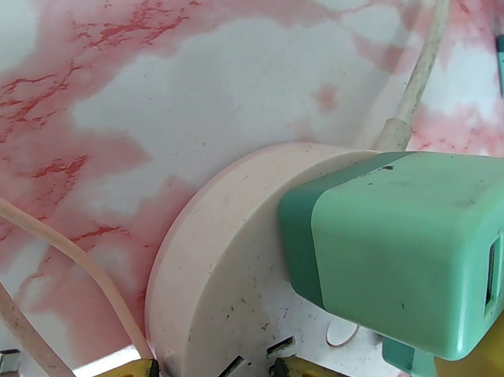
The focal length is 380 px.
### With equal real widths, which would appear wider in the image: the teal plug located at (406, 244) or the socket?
the teal plug

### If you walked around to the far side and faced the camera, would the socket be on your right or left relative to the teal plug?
right

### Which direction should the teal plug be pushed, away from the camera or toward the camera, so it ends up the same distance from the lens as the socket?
away from the camera

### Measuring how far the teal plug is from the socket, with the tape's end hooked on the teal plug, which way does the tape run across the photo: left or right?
left

